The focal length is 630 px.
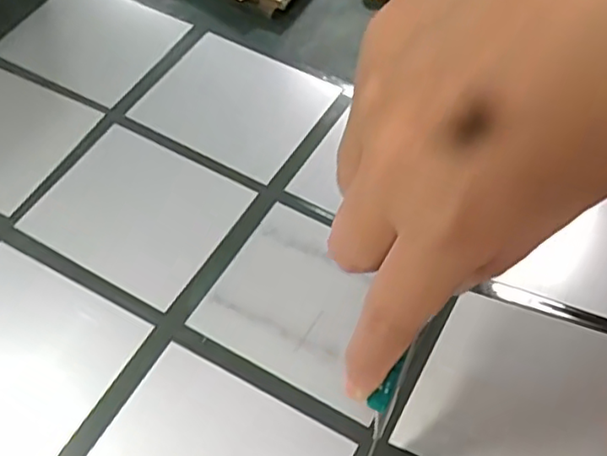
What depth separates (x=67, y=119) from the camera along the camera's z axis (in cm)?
38.3

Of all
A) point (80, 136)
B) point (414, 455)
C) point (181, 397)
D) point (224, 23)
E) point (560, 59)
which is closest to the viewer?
point (560, 59)

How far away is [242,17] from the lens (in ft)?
1.362

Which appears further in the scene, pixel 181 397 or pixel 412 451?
pixel 181 397

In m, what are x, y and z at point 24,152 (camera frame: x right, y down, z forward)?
(-0.155, -0.042, 0.372)

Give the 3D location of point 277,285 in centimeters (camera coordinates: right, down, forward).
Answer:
(-1.2, 2.8, 31.2)

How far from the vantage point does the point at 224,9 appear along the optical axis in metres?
0.419

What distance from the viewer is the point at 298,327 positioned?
300 mm

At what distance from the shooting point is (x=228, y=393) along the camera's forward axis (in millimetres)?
285

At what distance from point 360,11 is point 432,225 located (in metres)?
0.297

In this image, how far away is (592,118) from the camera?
0.136 m

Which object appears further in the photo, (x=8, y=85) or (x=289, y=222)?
(x=8, y=85)

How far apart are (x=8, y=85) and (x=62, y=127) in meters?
0.050

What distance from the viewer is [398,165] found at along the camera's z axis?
6.26 inches

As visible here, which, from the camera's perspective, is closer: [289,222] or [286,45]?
[289,222]

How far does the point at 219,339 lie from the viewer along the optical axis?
0.299 m

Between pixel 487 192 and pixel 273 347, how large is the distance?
17.1cm

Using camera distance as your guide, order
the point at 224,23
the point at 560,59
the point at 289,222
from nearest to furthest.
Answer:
the point at 560,59 < the point at 289,222 < the point at 224,23

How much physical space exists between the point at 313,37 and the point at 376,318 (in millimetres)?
263

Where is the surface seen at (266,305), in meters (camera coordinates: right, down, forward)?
(-0.018, 0.037, 0.307)

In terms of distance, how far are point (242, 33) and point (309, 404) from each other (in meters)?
0.241

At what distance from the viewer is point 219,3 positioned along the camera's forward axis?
1.385ft

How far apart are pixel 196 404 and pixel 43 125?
19.7cm
